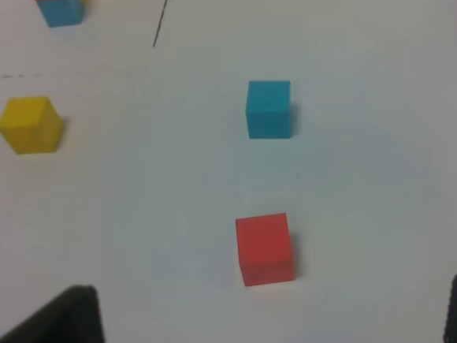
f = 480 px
From the camera's view, to reach the red block @ (265, 250), which way must the yellow cube @ (30, 122) travel horizontally?
1) right
2) left
1
To head to the red block @ (265, 250), should the yellow cube @ (30, 122) move down or up in the image?
1) up
2) down
2
Where the yellow cube @ (30, 122) is the reference, is the blue block @ (269, 98) right or left of it in the photo?
1) left
2) right
2
The red block @ (265, 250) doesn't move. Which direction in the frame, up or down, does the blue block @ (269, 98) have to travel to reach it?
1) down
2) up
1
Is 30 inches forward too short, in the sense that the gripper's fingertips would stop short of the blue block @ (269, 98)?
1) No
2) Yes
1
